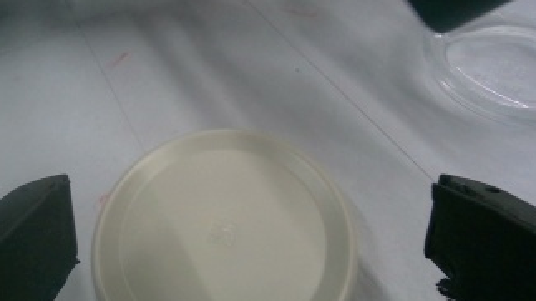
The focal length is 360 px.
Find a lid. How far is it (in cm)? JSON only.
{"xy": [226, 248], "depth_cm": 12.8}
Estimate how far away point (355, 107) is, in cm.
16.0
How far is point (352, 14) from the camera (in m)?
0.197
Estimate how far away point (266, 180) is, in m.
0.140
